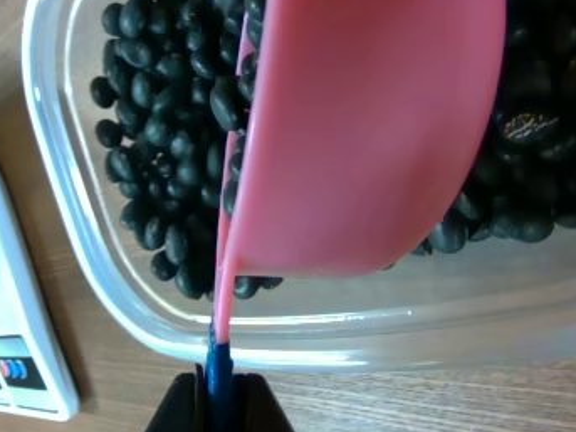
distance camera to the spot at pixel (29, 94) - 15.3 cm.
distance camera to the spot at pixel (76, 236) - 15.9 cm.
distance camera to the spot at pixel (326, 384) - 21.7 cm.
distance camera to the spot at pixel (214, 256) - 15.1 cm.
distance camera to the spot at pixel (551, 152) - 10.8 cm.
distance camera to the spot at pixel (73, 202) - 15.8 cm.
